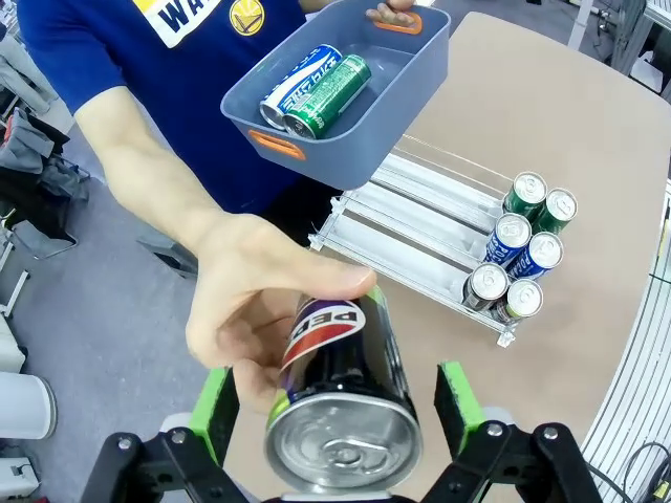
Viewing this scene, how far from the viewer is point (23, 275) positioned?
1.999 m

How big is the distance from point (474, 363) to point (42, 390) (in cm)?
236.5

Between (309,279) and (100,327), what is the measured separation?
2099 mm

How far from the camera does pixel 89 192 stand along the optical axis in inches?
81.81

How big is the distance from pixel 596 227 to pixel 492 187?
21.7cm

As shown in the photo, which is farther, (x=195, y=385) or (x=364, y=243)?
(x=195, y=385)

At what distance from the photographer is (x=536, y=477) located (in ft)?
0.296

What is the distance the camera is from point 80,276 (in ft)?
6.267

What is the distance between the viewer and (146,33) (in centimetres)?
37.6

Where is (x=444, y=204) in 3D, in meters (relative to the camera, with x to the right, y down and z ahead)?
(0.181, -0.112, 0.652)

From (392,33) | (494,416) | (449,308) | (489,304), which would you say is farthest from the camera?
(449,308)

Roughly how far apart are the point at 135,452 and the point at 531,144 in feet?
2.528

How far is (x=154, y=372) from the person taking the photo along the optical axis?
5.436ft

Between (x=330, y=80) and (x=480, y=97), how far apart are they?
0.479 m

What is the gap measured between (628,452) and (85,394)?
237.1cm

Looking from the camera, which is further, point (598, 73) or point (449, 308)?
point (598, 73)

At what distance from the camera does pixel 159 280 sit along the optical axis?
5.872 feet

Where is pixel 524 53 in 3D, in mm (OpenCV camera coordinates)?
(427, -502, 717)

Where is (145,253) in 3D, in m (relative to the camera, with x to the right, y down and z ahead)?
(-1.067, -0.078, 1.852)

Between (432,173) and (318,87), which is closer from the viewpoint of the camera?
(318,87)

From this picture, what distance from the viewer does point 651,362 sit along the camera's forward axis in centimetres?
61.7

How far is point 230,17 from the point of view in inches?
17.42

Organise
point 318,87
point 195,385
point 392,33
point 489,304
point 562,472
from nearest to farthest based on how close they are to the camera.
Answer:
point 562,472 < point 318,87 < point 392,33 < point 489,304 < point 195,385
